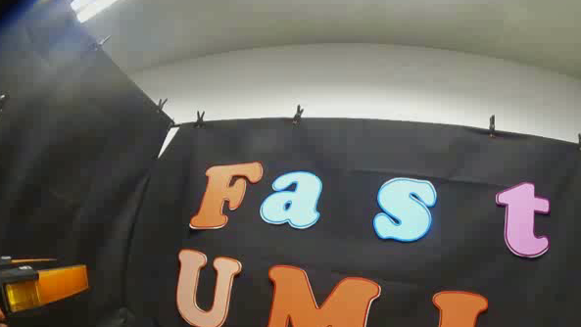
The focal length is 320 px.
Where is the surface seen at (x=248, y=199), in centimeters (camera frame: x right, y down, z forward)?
(-15.6, 14.0, 114.4)

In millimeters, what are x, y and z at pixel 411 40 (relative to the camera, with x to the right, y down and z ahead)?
(876, -1221, 2330)

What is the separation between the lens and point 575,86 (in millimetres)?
1667

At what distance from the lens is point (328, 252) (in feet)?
2.981

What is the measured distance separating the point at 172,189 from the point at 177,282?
0.444 meters

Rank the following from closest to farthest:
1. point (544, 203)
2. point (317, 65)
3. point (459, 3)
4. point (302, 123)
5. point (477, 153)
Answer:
1. point (544, 203)
2. point (477, 153)
3. point (302, 123)
4. point (459, 3)
5. point (317, 65)

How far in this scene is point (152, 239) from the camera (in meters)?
1.198

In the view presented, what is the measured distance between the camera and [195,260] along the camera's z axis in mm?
1068

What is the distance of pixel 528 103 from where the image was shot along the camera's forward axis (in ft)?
5.639

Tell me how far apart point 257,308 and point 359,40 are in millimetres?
2462

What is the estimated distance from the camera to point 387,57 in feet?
7.729

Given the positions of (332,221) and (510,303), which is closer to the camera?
(510,303)

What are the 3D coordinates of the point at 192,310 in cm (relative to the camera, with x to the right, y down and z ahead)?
(-38.6, 54.1, 96.8)

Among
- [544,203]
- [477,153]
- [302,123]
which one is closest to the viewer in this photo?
[544,203]

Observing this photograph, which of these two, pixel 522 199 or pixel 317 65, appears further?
pixel 317 65

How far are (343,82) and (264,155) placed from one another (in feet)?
4.343

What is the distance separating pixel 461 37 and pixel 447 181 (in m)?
1.896

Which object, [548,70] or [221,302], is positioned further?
[548,70]

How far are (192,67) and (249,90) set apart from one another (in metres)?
1.069

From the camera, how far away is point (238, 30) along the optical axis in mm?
2699

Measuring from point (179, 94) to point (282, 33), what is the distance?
1094mm

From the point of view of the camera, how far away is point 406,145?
3.418 ft

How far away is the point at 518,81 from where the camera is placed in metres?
1.855
